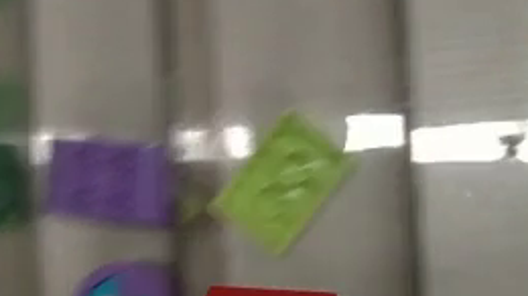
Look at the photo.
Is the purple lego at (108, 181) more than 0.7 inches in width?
Yes
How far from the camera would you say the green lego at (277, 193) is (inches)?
11.9 inches
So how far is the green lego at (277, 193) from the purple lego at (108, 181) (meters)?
0.067 meters
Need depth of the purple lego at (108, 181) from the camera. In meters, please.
0.311 meters
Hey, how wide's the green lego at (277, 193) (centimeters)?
3.1 centimeters
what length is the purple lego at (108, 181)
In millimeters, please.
50 millimeters
